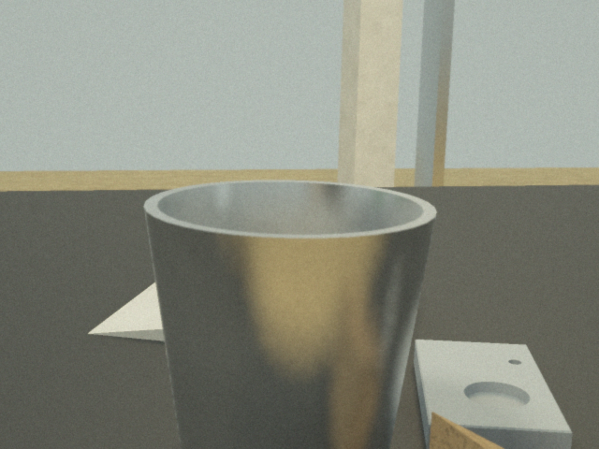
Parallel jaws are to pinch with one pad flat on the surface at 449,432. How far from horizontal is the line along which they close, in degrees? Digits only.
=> 1
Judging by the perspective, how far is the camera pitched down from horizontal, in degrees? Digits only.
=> 13
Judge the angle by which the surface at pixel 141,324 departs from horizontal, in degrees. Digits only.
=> 9
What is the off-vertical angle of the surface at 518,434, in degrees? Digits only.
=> 2
